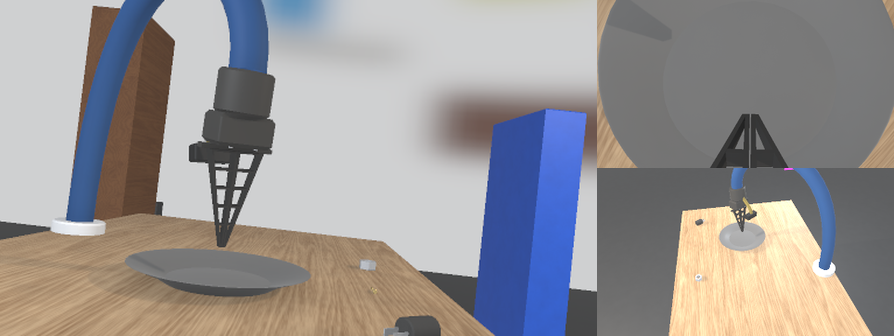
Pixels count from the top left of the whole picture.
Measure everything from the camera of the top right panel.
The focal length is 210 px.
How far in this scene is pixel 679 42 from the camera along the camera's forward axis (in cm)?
13.9

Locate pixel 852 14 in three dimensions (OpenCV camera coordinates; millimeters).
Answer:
(73, -45, 125)

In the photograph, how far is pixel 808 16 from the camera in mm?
133

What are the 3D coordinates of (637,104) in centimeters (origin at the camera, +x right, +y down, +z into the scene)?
(-8.2, 1.9, 14.6)

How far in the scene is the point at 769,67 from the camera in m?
0.145

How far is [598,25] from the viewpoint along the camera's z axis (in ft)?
0.455

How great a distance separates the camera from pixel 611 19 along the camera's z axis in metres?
0.117

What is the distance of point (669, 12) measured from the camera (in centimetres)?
12.8

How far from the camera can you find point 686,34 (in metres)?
0.138

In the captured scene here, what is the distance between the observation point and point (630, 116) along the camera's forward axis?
0.480 feet
